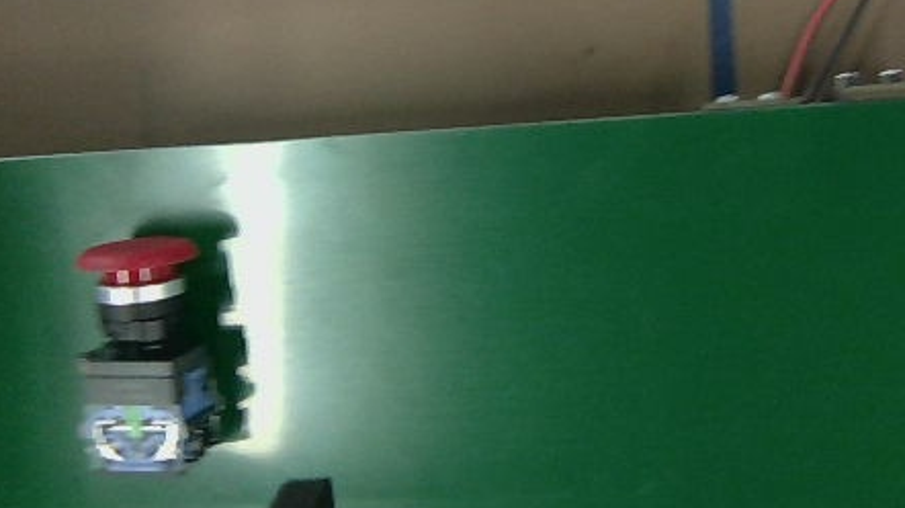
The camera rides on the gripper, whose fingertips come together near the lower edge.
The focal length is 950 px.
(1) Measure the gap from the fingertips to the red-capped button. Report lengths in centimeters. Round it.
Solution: 23
